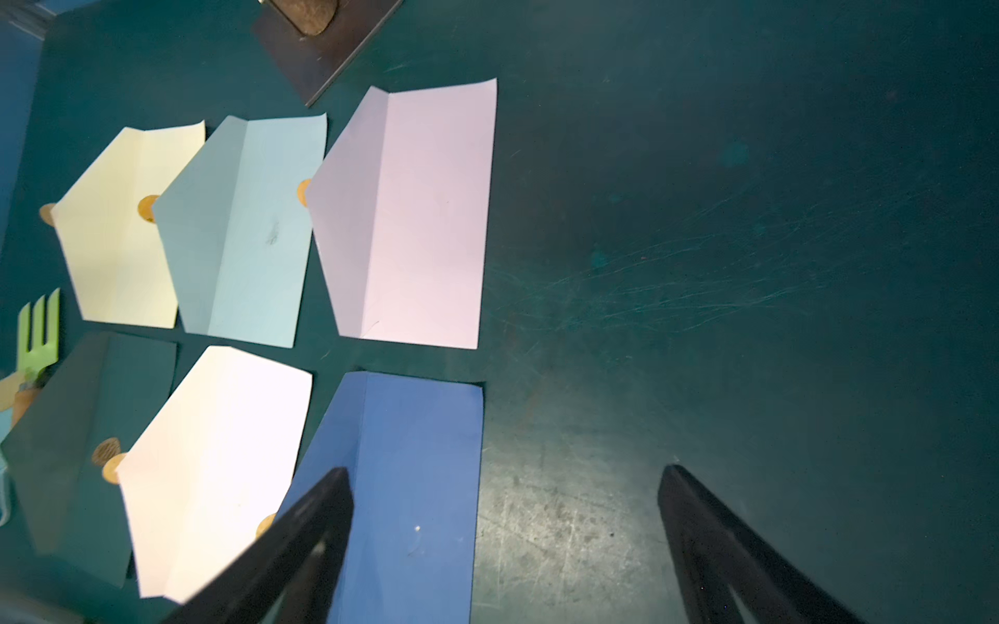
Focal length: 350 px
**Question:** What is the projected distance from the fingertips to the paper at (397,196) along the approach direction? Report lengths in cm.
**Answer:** ~26.4 cm

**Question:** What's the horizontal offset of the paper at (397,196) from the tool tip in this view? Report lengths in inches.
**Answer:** 3.9 in left

